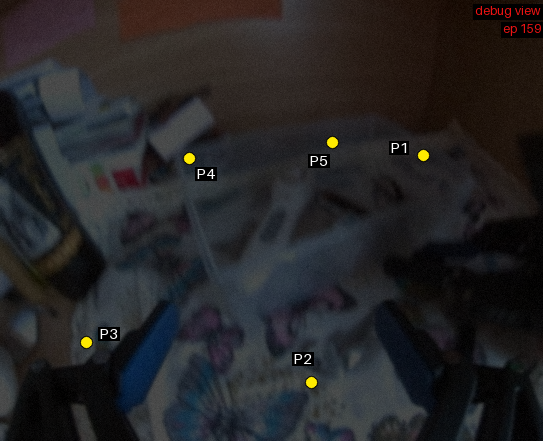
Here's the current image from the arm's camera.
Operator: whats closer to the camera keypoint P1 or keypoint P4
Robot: keypoint P4
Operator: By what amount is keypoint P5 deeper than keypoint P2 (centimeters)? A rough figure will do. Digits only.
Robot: 17
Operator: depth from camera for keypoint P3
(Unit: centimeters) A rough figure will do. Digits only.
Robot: 16
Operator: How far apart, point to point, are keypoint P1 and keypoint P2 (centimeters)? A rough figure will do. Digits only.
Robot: 38
